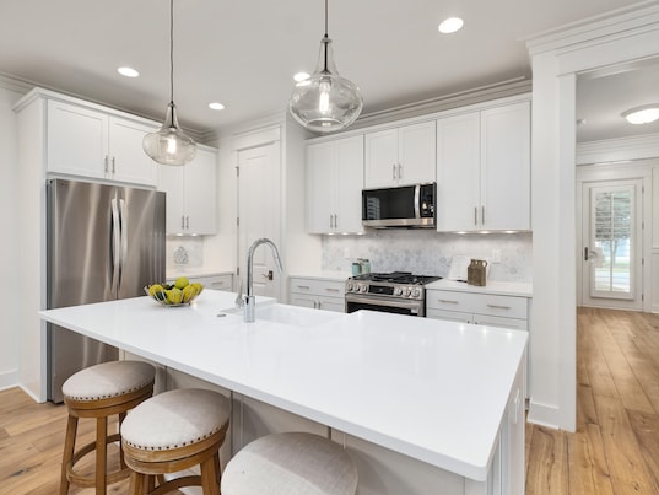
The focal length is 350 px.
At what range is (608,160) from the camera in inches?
205

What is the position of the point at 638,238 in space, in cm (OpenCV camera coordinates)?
(497, -14, 585)

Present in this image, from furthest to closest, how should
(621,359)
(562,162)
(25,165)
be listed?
(621,359)
(25,165)
(562,162)

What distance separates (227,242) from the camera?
4.27m

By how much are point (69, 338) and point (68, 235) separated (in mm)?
829

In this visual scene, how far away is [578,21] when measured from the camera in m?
2.24

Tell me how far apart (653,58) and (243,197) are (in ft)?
11.7

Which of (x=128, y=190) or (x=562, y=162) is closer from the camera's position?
(x=562, y=162)

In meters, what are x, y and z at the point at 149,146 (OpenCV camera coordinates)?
(-1.06, -0.59, 2.03)

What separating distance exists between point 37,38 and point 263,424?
114 inches

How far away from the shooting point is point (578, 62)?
7.63ft

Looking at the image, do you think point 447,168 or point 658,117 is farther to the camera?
point 658,117

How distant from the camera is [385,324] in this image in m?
1.61

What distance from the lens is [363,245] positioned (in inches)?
158

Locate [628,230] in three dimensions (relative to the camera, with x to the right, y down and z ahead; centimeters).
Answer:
(488, -28, 594)

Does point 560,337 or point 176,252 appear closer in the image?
point 560,337

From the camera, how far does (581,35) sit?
229 cm

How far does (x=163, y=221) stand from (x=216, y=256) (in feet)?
3.58

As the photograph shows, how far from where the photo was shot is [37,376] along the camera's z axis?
108 inches

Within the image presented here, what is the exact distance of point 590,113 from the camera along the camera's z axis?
159 inches

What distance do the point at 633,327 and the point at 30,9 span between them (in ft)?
23.4

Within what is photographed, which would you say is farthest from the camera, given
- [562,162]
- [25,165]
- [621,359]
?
[621,359]

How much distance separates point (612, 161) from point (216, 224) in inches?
221
